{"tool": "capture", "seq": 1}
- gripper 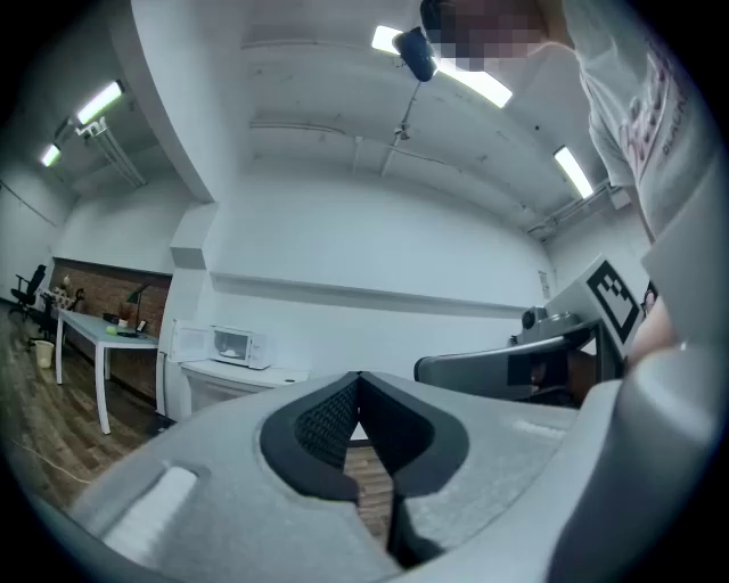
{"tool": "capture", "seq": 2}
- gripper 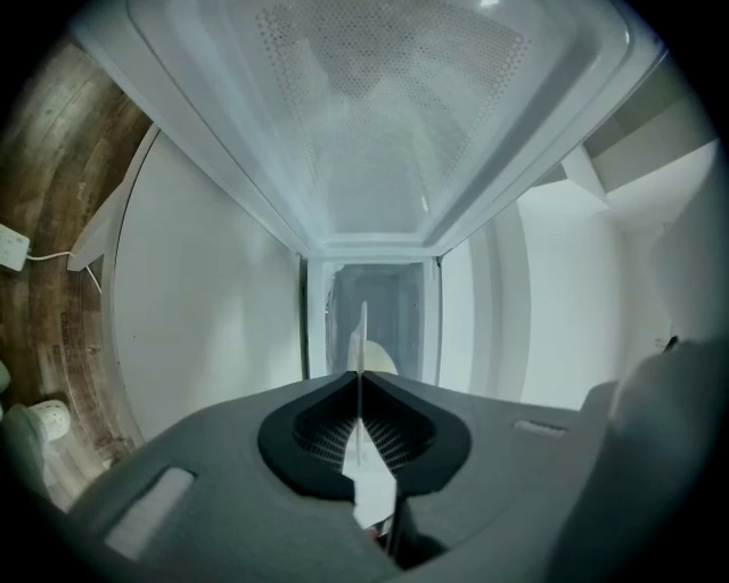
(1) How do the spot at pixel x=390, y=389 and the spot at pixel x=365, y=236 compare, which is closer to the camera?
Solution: the spot at pixel x=390, y=389
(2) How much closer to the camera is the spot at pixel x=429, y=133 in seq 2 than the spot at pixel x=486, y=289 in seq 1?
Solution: 1.83 m
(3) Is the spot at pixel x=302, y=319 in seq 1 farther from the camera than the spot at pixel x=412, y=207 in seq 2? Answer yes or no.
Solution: yes
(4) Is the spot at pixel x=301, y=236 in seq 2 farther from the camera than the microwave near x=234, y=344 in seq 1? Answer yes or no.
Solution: no
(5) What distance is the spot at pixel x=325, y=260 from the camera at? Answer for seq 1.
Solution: ~1.54 m
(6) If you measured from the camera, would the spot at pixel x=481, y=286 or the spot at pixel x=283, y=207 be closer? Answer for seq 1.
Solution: the spot at pixel x=283, y=207
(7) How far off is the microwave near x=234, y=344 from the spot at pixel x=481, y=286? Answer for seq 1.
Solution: ~2.72 m
